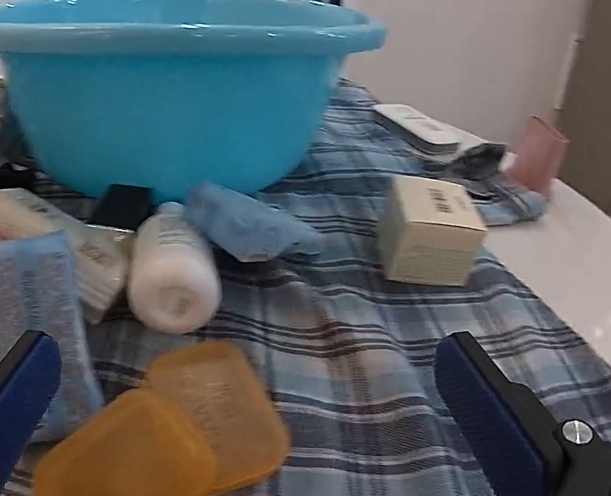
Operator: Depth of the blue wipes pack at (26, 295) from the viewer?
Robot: 0.139 m
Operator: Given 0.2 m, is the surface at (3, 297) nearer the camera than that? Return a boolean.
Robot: true
